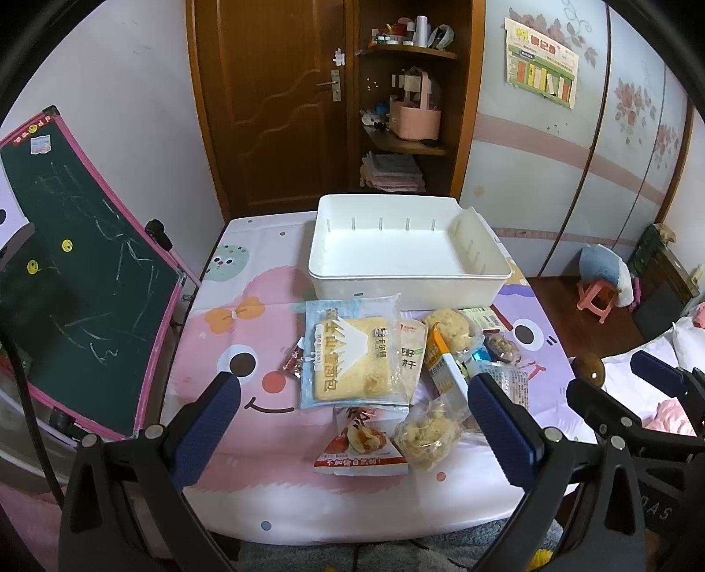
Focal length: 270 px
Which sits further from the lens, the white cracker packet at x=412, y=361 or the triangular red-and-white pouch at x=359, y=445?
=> The white cracker packet is deeper.
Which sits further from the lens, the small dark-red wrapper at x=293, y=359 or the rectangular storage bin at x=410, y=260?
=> The rectangular storage bin is deeper.
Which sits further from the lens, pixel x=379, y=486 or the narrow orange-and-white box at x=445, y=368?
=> The narrow orange-and-white box at x=445, y=368 is deeper.
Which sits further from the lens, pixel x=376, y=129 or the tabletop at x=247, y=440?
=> Pixel x=376, y=129 is deeper.
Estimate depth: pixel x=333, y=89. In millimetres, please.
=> About 1143 millimetres from the camera.
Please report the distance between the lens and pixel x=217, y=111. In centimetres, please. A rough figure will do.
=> Depth: 114 centimetres.
